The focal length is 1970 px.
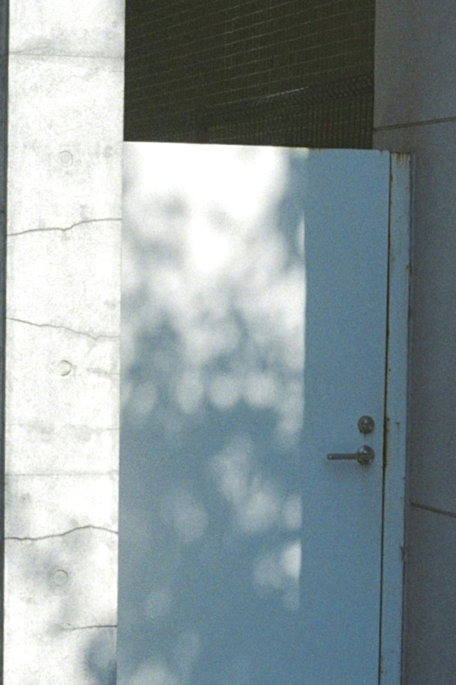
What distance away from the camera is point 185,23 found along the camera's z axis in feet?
41.6

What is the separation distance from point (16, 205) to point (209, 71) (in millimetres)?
6727

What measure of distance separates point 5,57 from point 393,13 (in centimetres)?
224

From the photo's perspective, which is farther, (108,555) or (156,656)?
(156,656)

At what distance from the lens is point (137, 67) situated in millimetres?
13973

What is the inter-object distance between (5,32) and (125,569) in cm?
214

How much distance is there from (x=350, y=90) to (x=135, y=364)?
3001 millimetres

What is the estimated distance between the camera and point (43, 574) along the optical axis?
565 cm

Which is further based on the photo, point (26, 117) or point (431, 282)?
point (431, 282)

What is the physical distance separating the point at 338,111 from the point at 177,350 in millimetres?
2981

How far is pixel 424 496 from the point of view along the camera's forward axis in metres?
7.10

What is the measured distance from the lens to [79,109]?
18.7ft

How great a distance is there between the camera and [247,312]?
706cm

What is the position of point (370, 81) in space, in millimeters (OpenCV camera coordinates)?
(659, -1204, 9211)

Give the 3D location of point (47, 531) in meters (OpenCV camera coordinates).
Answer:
(-0.52, 0.54, 5.66)

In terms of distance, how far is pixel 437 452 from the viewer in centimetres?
699

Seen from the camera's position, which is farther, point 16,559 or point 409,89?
point 409,89

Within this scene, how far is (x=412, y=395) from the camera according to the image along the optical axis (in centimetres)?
722

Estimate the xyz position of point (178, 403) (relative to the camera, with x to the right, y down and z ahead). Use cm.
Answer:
(-18, 22, 702)

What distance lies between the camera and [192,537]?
7.02m

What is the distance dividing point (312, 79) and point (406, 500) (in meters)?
3.50
